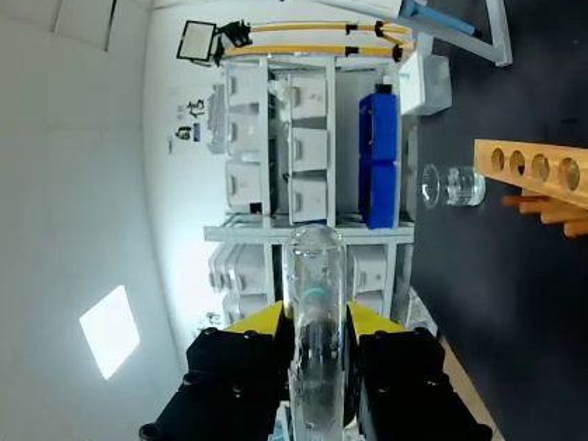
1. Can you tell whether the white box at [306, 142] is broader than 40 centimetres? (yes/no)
no
